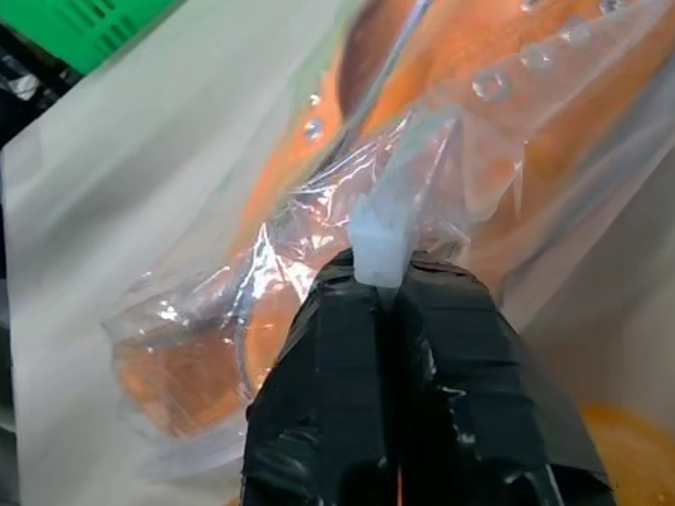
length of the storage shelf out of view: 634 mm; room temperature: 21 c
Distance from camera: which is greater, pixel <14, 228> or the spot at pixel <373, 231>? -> pixel <14, 228>
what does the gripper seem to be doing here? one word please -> grasping
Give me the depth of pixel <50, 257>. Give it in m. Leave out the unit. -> 0.389
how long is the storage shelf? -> the storage shelf is 634 mm long.
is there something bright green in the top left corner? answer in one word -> yes
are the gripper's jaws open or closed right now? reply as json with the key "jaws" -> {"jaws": "closed"}
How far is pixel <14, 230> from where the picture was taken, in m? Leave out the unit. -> 0.441
